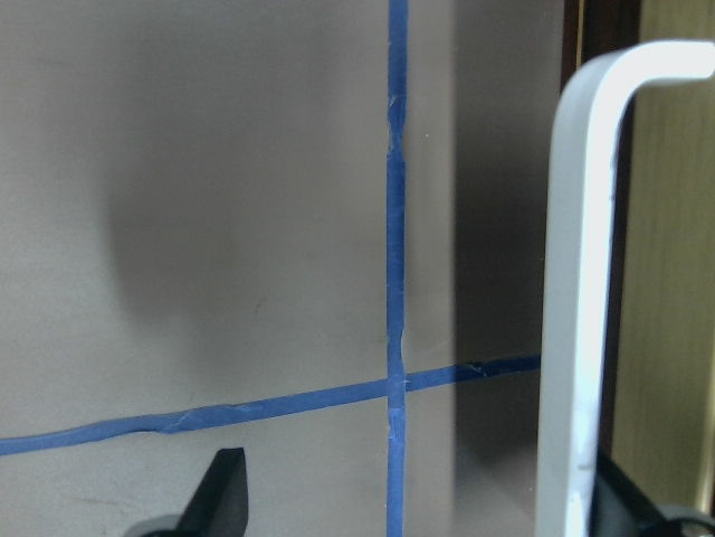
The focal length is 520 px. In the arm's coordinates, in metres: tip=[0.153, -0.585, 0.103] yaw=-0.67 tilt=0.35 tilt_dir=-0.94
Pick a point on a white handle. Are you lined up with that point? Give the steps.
White handle: at (581, 335)
Where the gripper would land: (313, 345)
Error right in the picture ≈ 0.038 m
Error up in the picture ≈ 0.044 m
Picture right, in the arm's axes = (cos(yaw), sin(yaw)) = (cos(-0.67), sin(-0.67)) = (0.784, -0.621)
Picture up, in the arm's axes = (-sin(yaw), cos(yaw)) = (0.621, 0.784)
Move = error right * picture right + error up * picture up = 0.038 * (0.784, -0.621) + 0.044 * (0.621, 0.784) = (0.057, 0.011) m
Goal = tip + move = (0.153, -0.585) + (0.057, 0.011) = (0.210, -0.574) m
Distance to move = sqrt(0.057^2 + 0.011^2) = 0.058 m
Lined up (within 0.02 m)? 0.058 >= 0.02, so no
